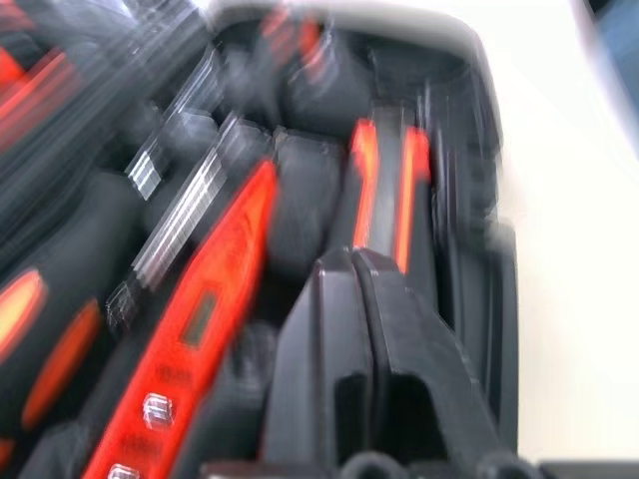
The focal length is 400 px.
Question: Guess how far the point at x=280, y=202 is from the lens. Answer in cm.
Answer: 11.2 cm or so.

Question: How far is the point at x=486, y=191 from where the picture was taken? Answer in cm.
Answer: I'd say 11.6 cm.

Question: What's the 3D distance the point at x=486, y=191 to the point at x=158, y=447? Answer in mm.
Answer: Roughly 105 mm in a straight line.

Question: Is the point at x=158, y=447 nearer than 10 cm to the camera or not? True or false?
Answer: True.

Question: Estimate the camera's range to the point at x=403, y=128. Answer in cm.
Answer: Roughly 12.9 cm.

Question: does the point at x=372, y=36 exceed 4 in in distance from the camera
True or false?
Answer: True.

